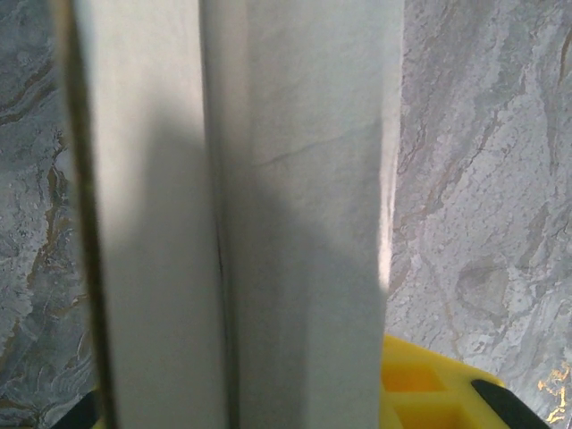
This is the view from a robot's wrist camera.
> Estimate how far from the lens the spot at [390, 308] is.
Roughly 18.7 cm.
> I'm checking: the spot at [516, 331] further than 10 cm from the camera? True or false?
True.
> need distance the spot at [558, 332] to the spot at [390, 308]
Roughly 9.6 cm.
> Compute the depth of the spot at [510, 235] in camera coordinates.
I'd estimate 18.5 cm.
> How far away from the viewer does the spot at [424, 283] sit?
It's roughly 18.6 cm from the lens.
